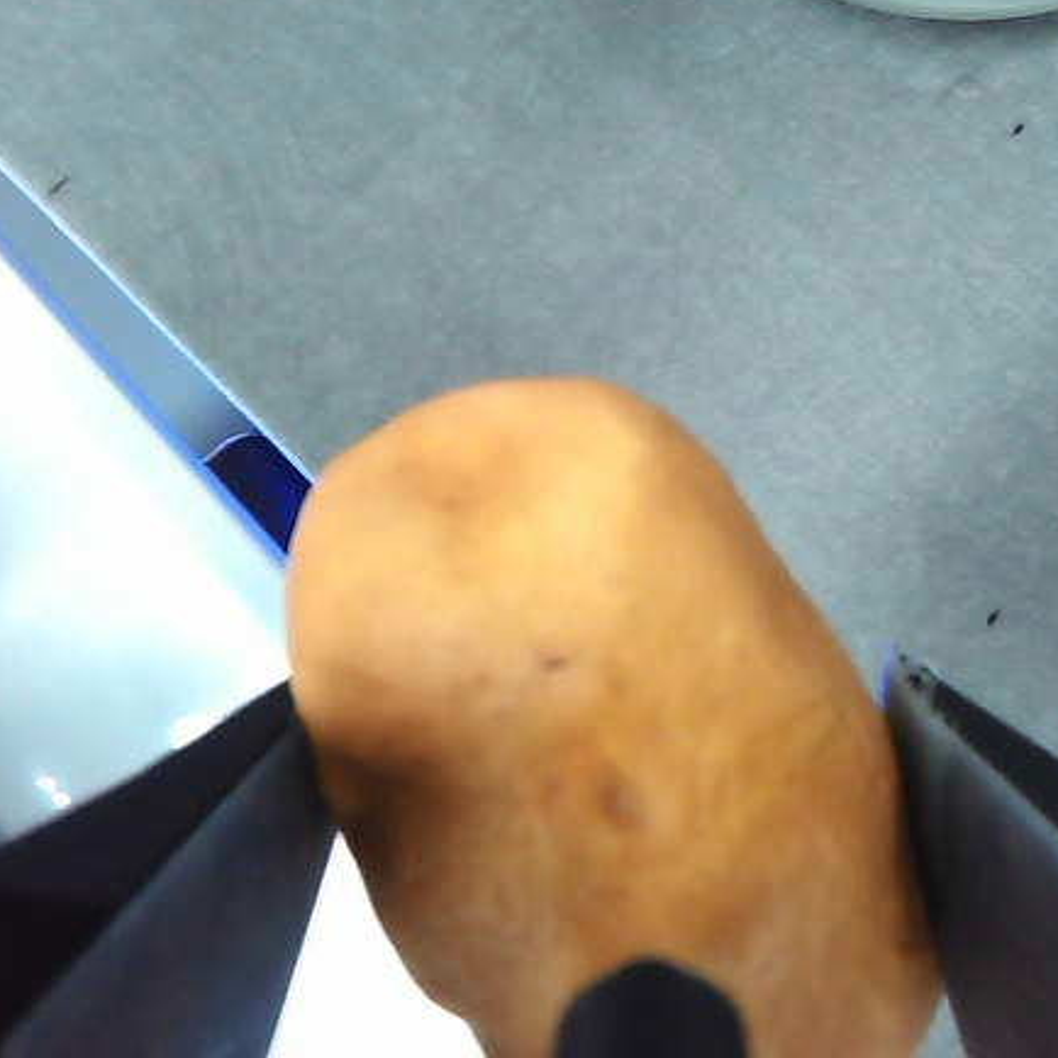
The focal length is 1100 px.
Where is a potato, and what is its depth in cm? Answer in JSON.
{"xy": [603, 747], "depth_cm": 9.4}
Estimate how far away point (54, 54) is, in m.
0.39
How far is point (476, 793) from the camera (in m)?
0.10
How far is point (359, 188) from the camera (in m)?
0.38
